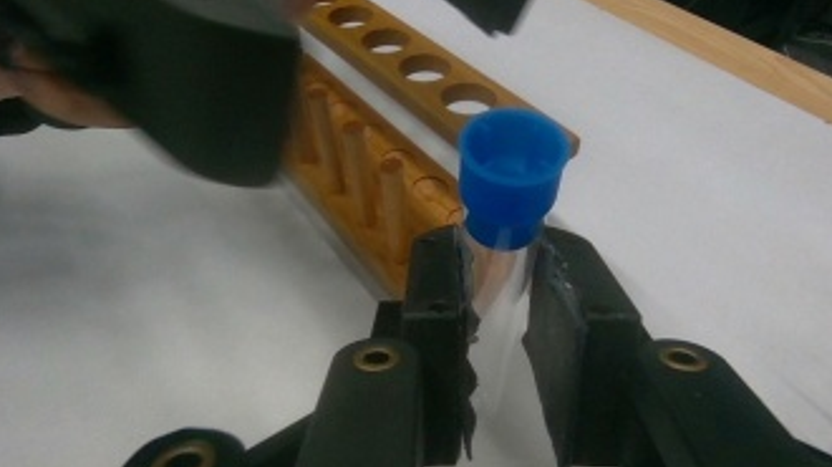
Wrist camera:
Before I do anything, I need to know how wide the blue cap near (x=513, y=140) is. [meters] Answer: That'd be about 0.012 meters.
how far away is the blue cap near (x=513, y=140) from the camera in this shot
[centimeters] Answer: Somewhere near 7.1 centimeters.
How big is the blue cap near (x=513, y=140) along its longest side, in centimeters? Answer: About 1.9 centimeters.
